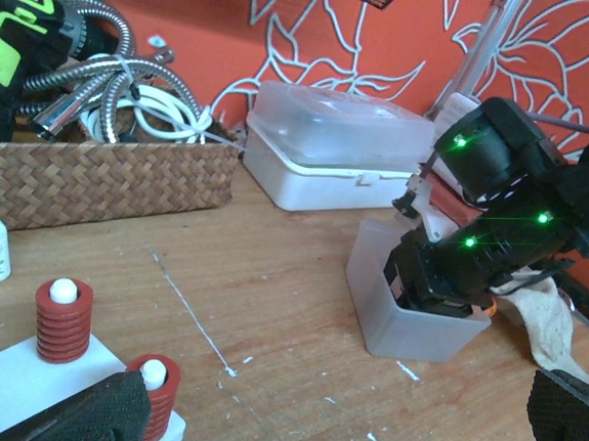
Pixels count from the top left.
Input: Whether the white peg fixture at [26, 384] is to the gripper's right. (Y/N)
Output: N
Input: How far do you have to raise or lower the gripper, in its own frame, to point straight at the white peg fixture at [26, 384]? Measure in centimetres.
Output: It's 10.7 centimeters down.
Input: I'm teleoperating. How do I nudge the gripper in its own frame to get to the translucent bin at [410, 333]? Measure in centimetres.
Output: It's 6.7 centimeters right, 15.8 centimeters down and 23.1 centimeters forward.
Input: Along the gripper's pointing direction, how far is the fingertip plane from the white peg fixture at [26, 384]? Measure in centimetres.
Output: Approx. 11.0 centimeters.
